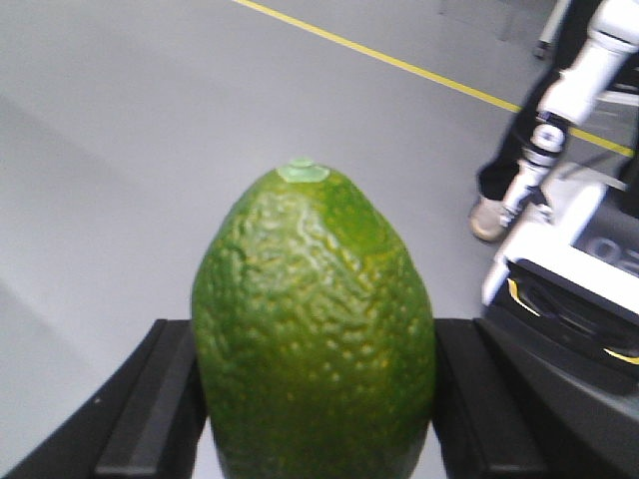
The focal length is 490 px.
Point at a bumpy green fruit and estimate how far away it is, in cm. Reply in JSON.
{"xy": [315, 310], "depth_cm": 9.3}
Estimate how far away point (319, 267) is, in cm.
9.6
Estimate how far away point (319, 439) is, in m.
0.10
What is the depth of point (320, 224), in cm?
10.1
